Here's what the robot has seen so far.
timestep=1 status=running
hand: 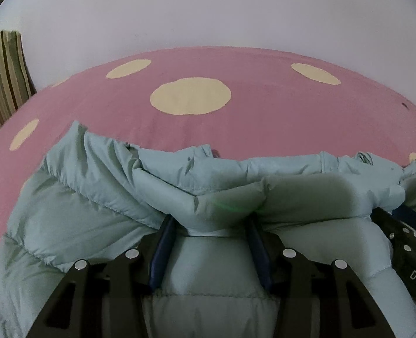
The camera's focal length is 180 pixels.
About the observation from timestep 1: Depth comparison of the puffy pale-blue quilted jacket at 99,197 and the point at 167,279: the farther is the puffy pale-blue quilted jacket at 99,197.
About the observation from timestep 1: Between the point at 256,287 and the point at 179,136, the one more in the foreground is the point at 256,287.
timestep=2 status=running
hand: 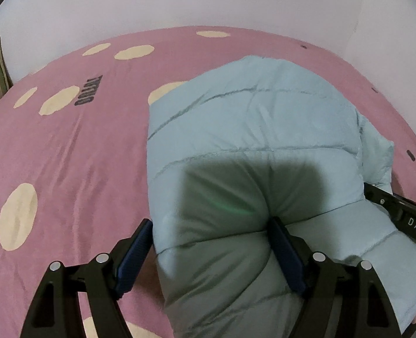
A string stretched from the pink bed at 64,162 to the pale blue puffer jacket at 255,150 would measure 21.0 cm.
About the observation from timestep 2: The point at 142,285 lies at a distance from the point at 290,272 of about 10.0 cm.
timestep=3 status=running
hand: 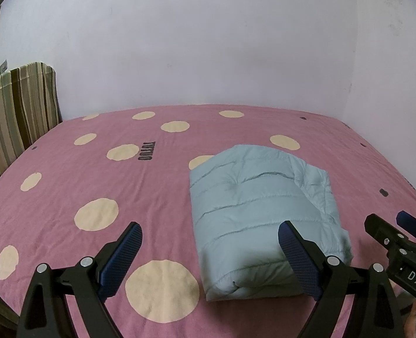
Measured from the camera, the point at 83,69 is 68.9 cm away.
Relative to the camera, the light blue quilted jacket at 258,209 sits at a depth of 22.7 cm.
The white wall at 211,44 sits 69.1 cm from the camera.
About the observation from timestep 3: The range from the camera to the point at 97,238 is 25.5 cm.
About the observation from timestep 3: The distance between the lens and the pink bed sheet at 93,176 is 39.3 cm.
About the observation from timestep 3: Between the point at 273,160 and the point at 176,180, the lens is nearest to the point at 273,160.
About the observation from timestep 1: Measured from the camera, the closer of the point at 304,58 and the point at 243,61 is the point at 243,61.
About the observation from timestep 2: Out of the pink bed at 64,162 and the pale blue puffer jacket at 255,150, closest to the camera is the pale blue puffer jacket.
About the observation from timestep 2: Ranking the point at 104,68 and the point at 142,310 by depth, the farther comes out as the point at 104,68.
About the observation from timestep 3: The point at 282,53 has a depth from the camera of 70.1 cm.
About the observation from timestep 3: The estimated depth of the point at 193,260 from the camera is 23.9 cm.
